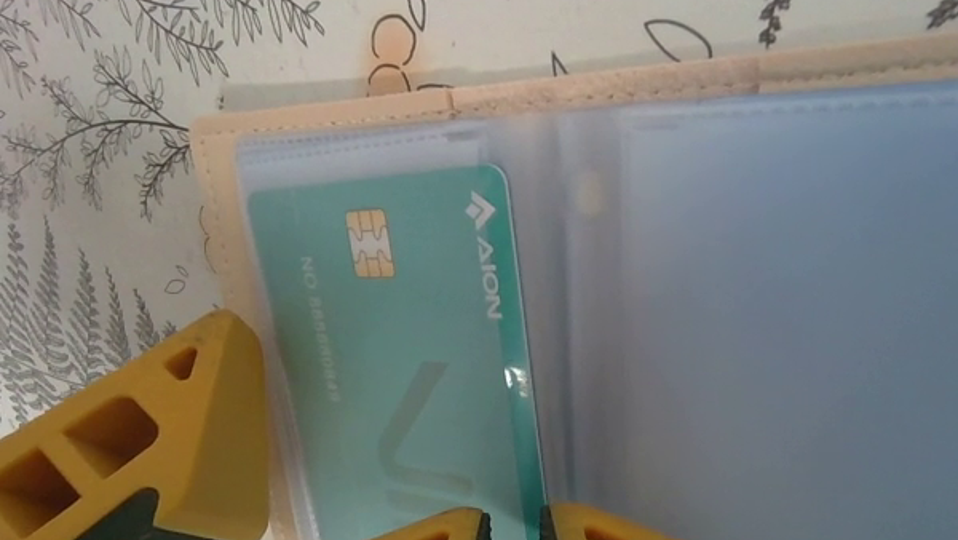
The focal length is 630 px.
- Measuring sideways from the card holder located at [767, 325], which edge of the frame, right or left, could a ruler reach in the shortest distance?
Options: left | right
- right
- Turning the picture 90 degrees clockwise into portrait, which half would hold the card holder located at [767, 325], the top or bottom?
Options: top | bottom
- bottom
